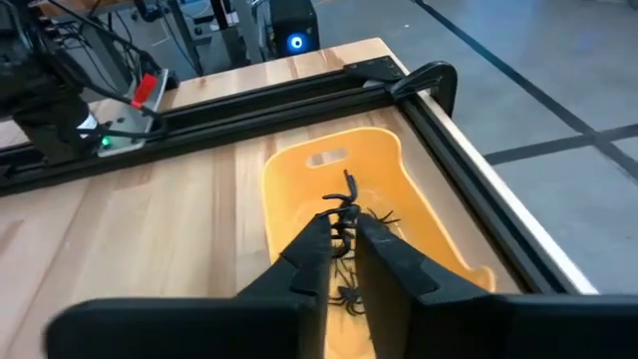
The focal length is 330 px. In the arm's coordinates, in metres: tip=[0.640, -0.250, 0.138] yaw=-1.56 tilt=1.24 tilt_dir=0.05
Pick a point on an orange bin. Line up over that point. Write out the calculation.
Orange bin: pixel (304, 169)
Going straight down, the gripper lands: below the picture
Offset right in the picture: about -0.030 m
Offset up in the picture: about 0.127 m
Picture right, in the arm's axes = (cos(yaw), sin(yaw)) = (cos(-1.56), sin(-1.56)) = (0.011, -1.000)
Picture up, in the arm's axes = (-sin(yaw), cos(yaw)) = (1.000, 0.011)
Move = offset right * picture right + offset up * picture up = -0.030 * (0.011, -1.000) + 0.127 * (1.000, 0.011) = (0.127, 0.031) m
New position = tip + move = (0.640, -0.250) + (0.127, 0.031) = (0.767, -0.219) m
Length of the move = sqrt(0.127^2 + 0.031^2) = 0.131 m
Lined up before the move (within 0.02 m)? 0.131 >= 0.02, so no
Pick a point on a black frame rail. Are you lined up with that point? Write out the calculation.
Black frame rail: pixel (369, 86)
Going straight down, the gripper lands: below the picture
Offset right in the picture: about 0.039 m
Offset up in the picture: about 0.278 m
Picture right, in the arm's axes = (cos(yaw), sin(yaw)) = (cos(-1.56), sin(-1.56)) = (0.011, -1.000)
Picture up, in the arm's axes = (-sin(yaw), cos(yaw)) = (1.000, 0.011)
Move = offset right * picture right + offset up * picture up = 0.039 * (0.011, -1.000) + 0.278 * (1.000, 0.011) = (0.278, -0.036) m
New position = tip + move = (0.640, -0.250) + (0.278, -0.036) = (0.918, -0.286) m
Length of the move = sqrt(0.278^2 + (-0.036)^2) = 0.280 m
Lined up (within 0.02 m)? 0.280 >= 0.02, so no
